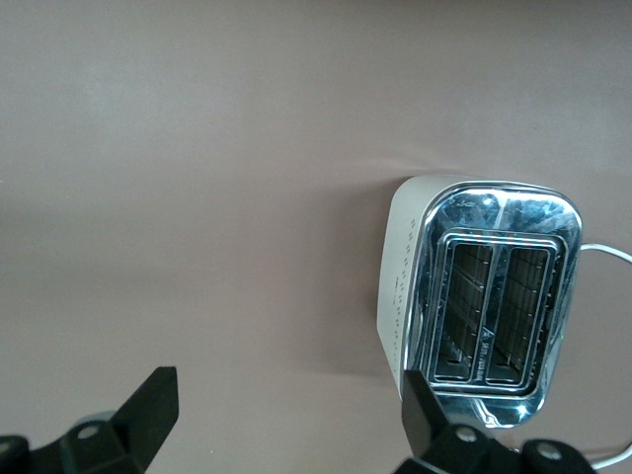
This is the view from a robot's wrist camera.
### please estimate depth for the spot at pixel (493,420)
Use cm. Digits only.
38.3

### I want to know how far the spot at pixel (39,175) is from the camera. Use cm. Digits only.
50.8

### Where along the depth axis is the spot at pixel (209,288), counting from the camera? Use cm. Digits only.
54.2

### Work out how far the spot at pixel (339,152) is from the camera's viewpoint. Use cm. Digits only.
50.5

